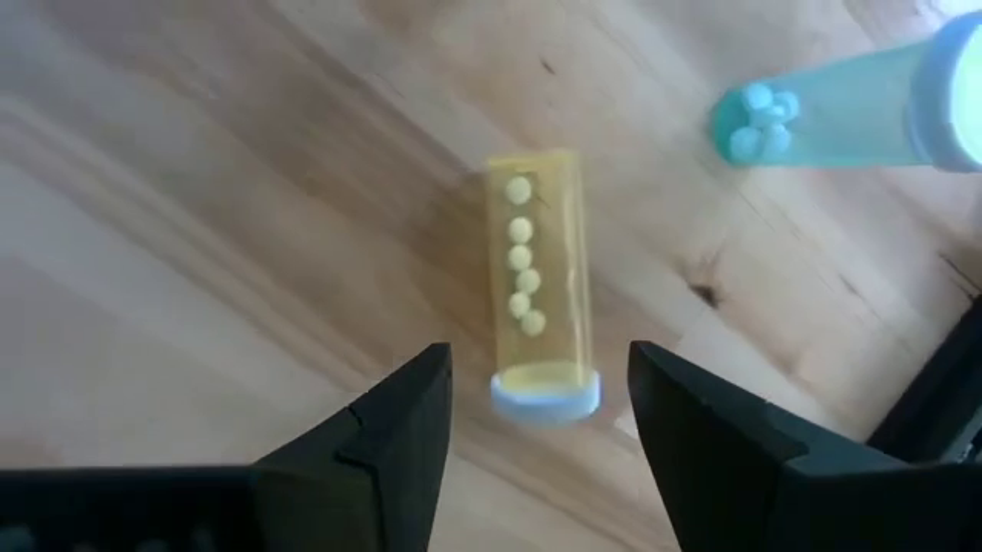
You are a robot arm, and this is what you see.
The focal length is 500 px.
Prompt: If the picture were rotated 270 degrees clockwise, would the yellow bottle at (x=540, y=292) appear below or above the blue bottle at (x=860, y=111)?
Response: below

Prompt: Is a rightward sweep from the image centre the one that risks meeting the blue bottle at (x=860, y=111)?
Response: yes

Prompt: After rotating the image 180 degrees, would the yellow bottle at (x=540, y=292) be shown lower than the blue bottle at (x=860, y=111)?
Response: no

